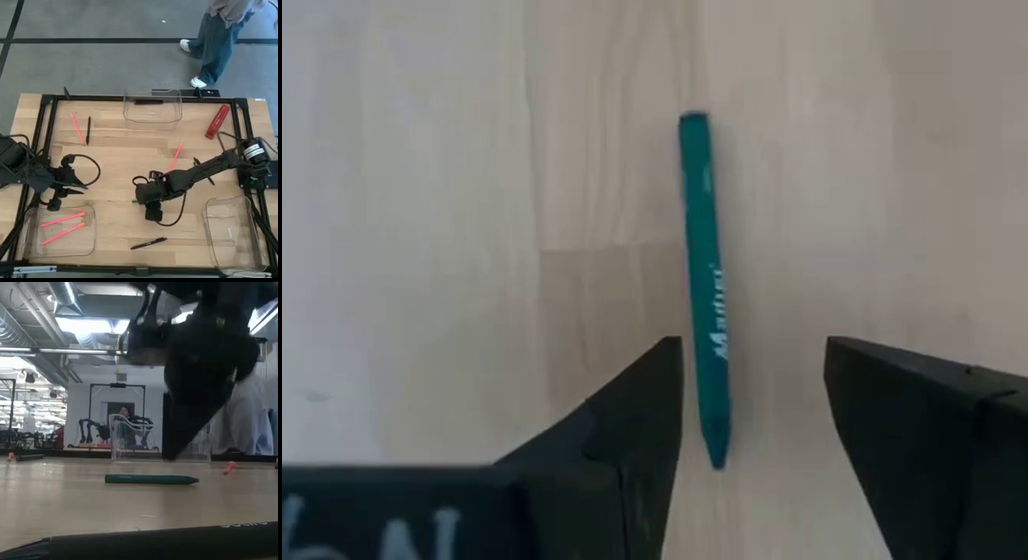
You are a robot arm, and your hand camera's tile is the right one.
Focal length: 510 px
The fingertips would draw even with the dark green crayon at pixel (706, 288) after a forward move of 2.5 cm.
